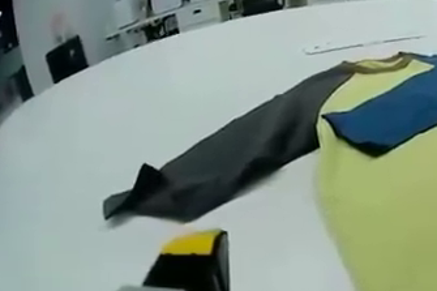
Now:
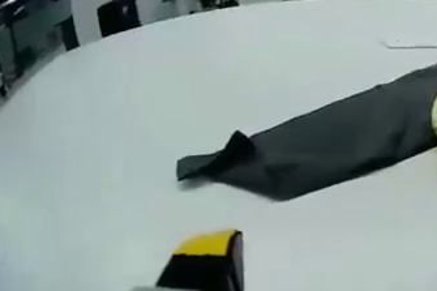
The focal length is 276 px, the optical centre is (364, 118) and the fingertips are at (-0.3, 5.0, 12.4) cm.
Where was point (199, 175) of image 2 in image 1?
[122, 210]
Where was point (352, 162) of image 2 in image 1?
[241, 176]
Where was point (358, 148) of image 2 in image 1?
[246, 161]
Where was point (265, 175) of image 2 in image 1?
[172, 202]
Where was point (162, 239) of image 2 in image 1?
[94, 276]
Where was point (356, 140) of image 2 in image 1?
[246, 153]
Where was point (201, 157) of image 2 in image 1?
[122, 194]
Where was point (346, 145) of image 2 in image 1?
[238, 160]
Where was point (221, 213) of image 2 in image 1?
[140, 242]
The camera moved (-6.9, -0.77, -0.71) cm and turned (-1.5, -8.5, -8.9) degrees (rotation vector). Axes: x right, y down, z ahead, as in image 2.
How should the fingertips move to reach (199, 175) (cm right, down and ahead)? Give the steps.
Match in image 1: (122, 210)
Lens distortion: too large to triangulate
Depth ≈ 24.4 cm
Right of the camera ≈ -17.1 cm
Down from the camera ≈ 5.9 cm
Offset = (right, down, depth) - fingertips = (-17.1, 5.9, 24.4) - (-0.3, 5.0, 12.4) = (-16.8, 0.9, 12.0) cm
Between the fingers? no
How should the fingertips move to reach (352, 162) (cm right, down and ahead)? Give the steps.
Match in image 1: (241, 176)
Lens distortion: too large to triangulate
Depth ≈ 27.1 cm
Right of the camera = (x - centre x) · depth / focal length = (352 - 364) · 27.1 / 276 = -1.2 cm
Down from the camera = (y - centre y) · depth / focal length = (162 - 118) · 27.1 / 276 = 4.3 cm
Offset = (right, down, depth) - fingertips = (-1.2, 4.3, 27.1) - (-0.3, 5.0, 12.4) = (-0.9, -0.7, 14.7) cm
Between the fingers? no
